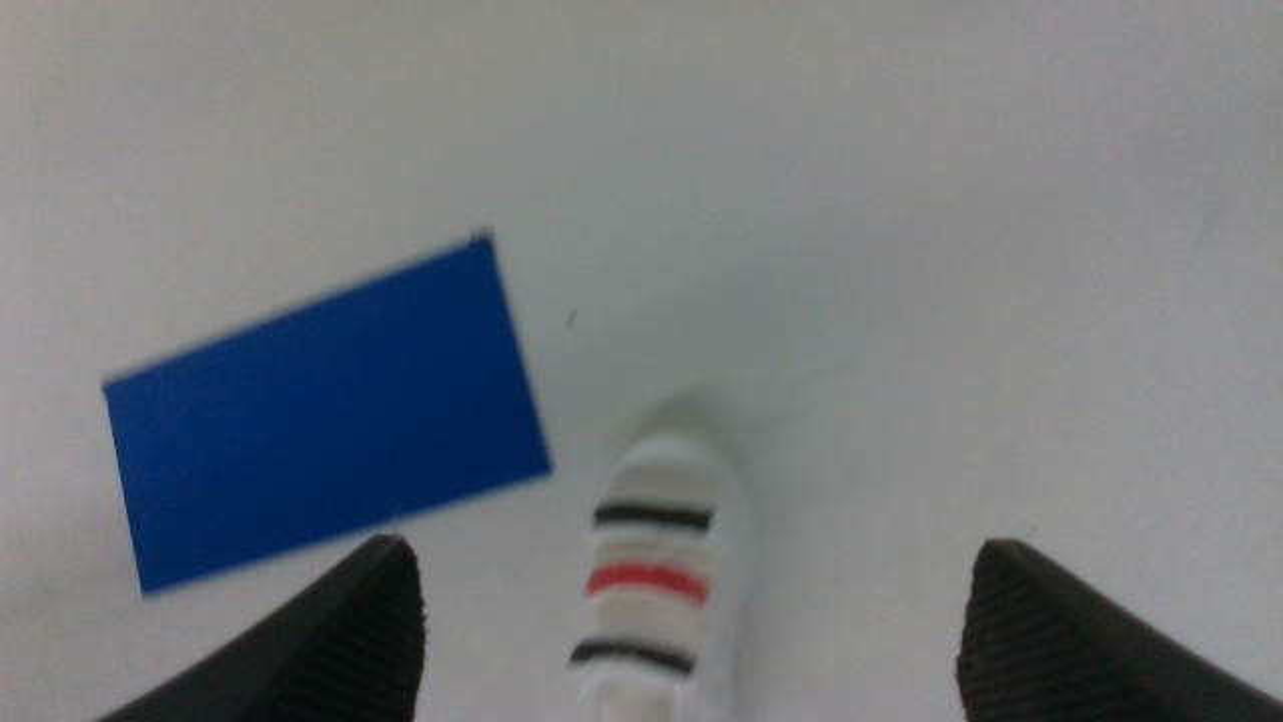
> width check, the dark blue mat vs 20 centimeters: is it wider
No.
> Which is farther out, the white shoe or the dark blue mat?
The dark blue mat.
> Need depth of the white worktop from the camera.
29.4 centimeters.
> Between the dark blue mat at column 321, row 410 and the white shoe at column 662, row 572, how far is it?
17.5 centimeters.
